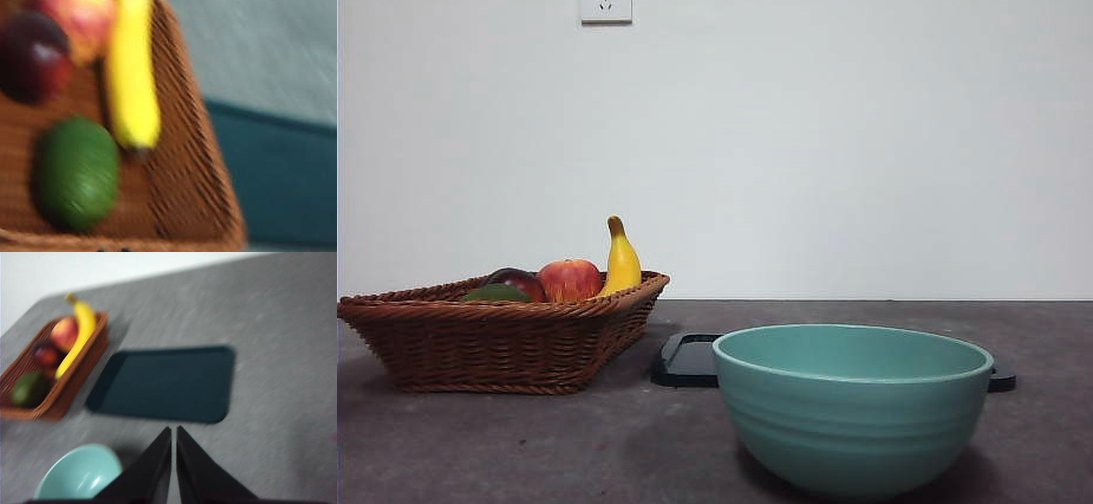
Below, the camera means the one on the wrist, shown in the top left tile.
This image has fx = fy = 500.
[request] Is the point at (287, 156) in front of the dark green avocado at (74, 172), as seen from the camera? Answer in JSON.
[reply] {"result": false}
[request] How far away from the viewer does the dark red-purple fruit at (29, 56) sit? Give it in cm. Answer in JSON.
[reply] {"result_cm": 34.9}
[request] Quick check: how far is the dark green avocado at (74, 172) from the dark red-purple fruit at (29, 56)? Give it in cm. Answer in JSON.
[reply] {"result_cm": 9.8}
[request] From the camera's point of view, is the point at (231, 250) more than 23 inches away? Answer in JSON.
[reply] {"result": false}
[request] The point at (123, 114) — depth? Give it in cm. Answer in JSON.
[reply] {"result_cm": 38.8}
